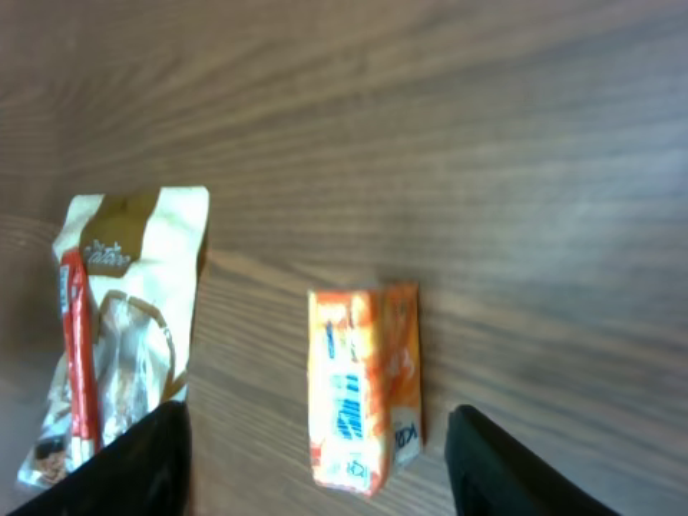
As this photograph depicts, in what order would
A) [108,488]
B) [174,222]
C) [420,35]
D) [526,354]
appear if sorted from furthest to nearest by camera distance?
[174,222] > [420,35] > [526,354] > [108,488]

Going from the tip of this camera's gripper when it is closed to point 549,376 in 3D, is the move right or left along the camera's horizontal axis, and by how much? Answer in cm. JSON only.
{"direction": "right", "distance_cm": 8.3}

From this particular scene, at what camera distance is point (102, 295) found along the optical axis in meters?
0.293

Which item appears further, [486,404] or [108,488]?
[486,404]

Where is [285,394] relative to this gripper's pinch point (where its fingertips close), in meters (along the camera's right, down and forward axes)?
(-0.027, 0.040, 0.156)

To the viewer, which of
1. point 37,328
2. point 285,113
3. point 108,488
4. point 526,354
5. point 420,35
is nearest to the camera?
point 108,488

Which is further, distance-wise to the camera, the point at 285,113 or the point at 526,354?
the point at 285,113

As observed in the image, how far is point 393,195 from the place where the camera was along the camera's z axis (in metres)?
0.215

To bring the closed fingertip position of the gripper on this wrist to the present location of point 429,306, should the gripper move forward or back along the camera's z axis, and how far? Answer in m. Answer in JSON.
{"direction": "forward", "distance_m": 0.111}

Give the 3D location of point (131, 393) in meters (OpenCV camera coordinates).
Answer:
(-0.135, 0.086, 0.288)

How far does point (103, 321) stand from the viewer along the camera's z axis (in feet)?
0.971

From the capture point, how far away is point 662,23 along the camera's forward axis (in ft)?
0.526

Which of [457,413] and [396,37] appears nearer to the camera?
[457,413]

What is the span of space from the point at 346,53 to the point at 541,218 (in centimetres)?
12.2

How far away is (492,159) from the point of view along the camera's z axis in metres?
0.191

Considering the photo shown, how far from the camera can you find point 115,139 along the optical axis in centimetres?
33.7

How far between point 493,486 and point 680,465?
0.129 metres

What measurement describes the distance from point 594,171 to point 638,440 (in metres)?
0.096

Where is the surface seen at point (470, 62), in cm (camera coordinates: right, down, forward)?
(5.3, -8.2, 19.5)

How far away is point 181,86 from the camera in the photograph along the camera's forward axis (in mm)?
296

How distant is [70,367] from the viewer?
303mm

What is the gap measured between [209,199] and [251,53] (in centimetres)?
8.8

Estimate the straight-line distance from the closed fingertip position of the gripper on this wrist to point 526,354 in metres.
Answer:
0.118

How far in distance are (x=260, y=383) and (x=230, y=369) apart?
24 mm

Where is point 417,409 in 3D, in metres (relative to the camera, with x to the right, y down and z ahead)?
(0.031, 0.065, 0.200)

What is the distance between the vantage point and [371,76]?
0.220 metres

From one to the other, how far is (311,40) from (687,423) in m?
0.227
